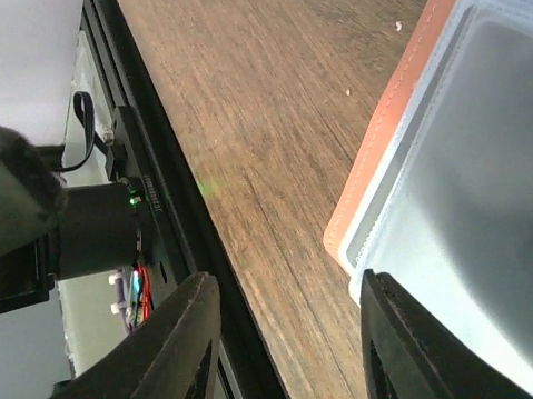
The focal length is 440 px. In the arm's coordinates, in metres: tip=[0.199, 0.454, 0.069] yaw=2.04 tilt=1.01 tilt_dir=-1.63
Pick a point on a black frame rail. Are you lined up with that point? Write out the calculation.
Black frame rail: pixel (189, 247)
Spot straight below the gripper: (411, 267)
Offset right in the picture ≈ -0.181 m
Offset up in the picture ≈ -0.032 m (as if seen from straight overhead; perspective puts the point's pixel above the landing spot)
Picture right, in the arm's axes = (cos(yaw), sin(yaw)) = (cos(2.04), sin(2.04)) = (-0.452, 0.892)
Picture up, in the arm's axes = (-sin(yaw), cos(yaw)) = (-0.892, -0.452)
Move = offset right · picture right + offset up · picture up = -0.181 · (-0.452, 0.892) + (-0.032) · (-0.892, -0.452) = (0.110, -0.147) m
Goal = tip + move = (0.199, 0.454) + (0.110, -0.147) = (0.309, 0.307) m
Length of the move = √(0.110² + (-0.147)²) = 0.184 m
Lined up (within 0.02 m)? 0.184 ≥ 0.02, so no
